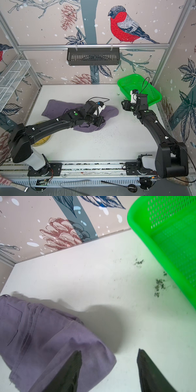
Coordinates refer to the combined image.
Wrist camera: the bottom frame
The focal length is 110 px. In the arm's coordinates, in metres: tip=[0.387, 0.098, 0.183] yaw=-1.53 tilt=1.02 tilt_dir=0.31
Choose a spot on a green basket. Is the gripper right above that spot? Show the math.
Green basket: at (139, 230)
Going straight down, the gripper lands at: (142, 356)
Offset right in the image ≈ 0.043 m (measured in the arm's xy plane; from this camera angle, the point appears left of the landing spot)
Offset up in the image ≈ 0.223 m
Image right, in the arm's axes = (cos(yaw), sin(yaw)) = (cos(-1.53), sin(-1.53)) = (0.041, -0.999)
Image up, in the arm's axes = (-sin(yaw), cos(yaw)) = (0.999, 0.041)
Move = offset right · image right + offset up · image up = 0.043 · (0.041, -0.999) + 0.223 · (0.999, 0.041) = (0.225, -0.034) m
Target = tip + move = (0.387, 0.098) + (0.225, -0.034) = (0.612, 0.064) m
Length of the move = √(0.225² + (-0.034)²) = 0.228 m
Lined up (within 0.02 m)? 0.228 ≥ 0.02, so no
